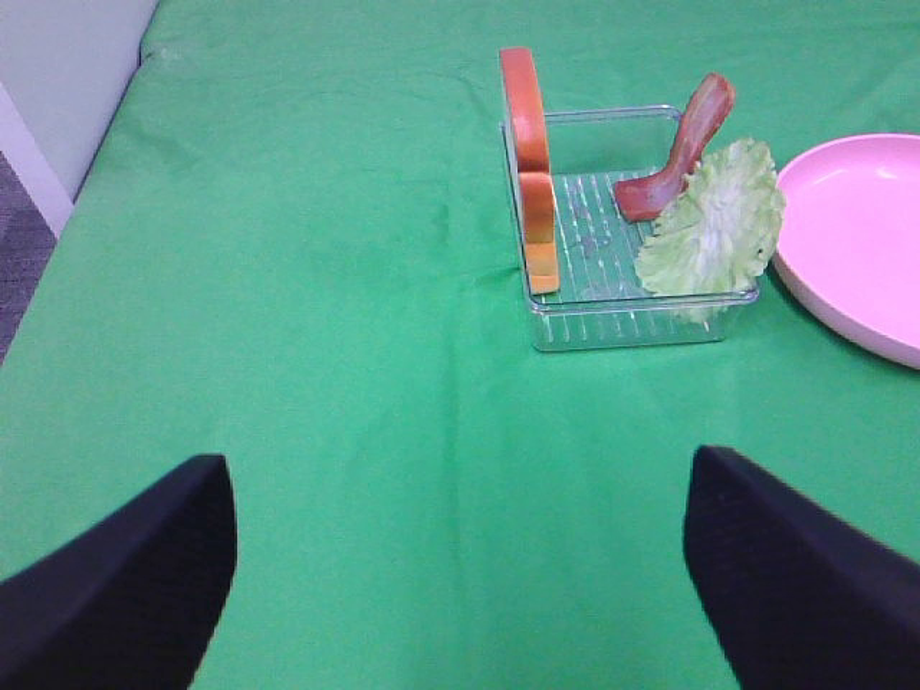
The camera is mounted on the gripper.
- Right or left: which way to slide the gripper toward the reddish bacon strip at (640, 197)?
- Right.
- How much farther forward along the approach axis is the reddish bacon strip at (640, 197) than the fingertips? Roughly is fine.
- 16 in.
